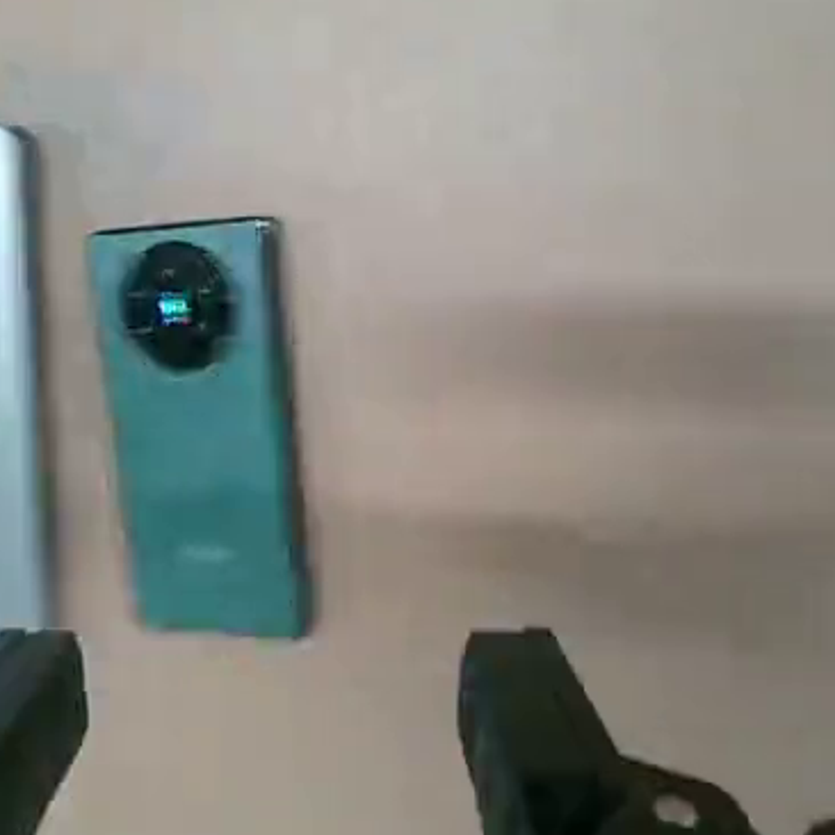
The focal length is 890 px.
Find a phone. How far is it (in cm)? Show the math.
Pixel: (208, 477)
Opposite edges: (181, 221), (221, 632)
Size in the image = √((221 − 181)² + (632 − 221)²) = 413 px
Actual size ≈ 15.2 cm
Depth = focal length × actual size ÷ size in the image = 890 × 15.2 ÷ 413 = 32.8 cm
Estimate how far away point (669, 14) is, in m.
0.265
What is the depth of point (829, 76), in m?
0.257
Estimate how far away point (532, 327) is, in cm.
29.4
